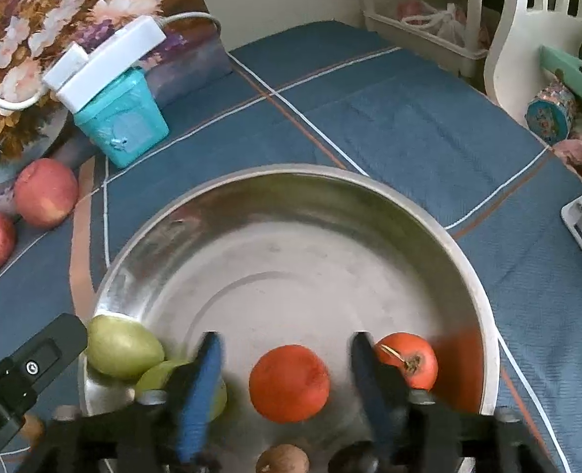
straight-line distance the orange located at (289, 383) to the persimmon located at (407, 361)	5.4 cm
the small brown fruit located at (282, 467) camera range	11.1 cm
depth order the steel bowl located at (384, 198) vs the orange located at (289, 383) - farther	The steel bowl
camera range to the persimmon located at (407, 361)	12.1 cm
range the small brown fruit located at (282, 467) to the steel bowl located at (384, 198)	15.2 cm
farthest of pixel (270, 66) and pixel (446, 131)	Pixel (270, 66)
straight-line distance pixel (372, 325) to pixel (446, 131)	18.5 cm
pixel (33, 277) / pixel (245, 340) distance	25.1 cm
